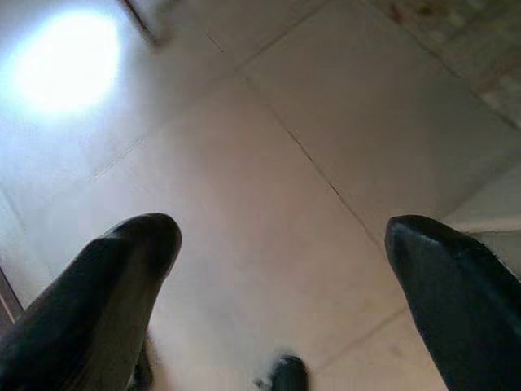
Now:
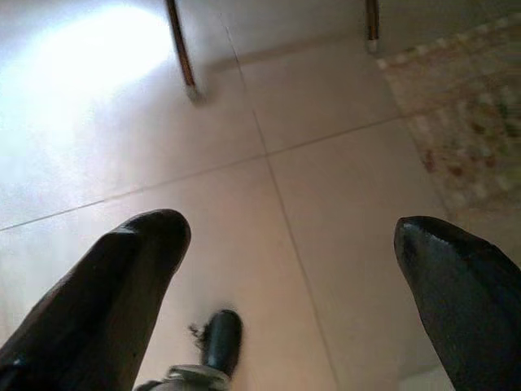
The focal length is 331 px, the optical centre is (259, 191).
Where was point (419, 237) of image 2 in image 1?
on the gripper
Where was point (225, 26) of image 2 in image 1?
out of view
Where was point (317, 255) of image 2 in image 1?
[316, 138]
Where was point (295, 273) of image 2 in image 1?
[302, 161]
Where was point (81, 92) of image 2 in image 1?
[52, 80]
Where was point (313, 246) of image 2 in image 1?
[310, 131]
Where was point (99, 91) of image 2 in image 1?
[67, 73]
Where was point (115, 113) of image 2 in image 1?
[88, 86]
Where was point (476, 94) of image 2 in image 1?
out of view
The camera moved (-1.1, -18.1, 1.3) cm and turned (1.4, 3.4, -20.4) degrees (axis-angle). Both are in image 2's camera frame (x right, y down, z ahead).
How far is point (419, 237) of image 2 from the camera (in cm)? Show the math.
Same point in image 1: it moves with the camera, so can't triangulate
Estimated depth ≈ 8.7 cm
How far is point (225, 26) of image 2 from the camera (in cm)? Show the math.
Same point in image 1: out of view, so can't triangulate
Estimated depth ≈ 78.4 cm
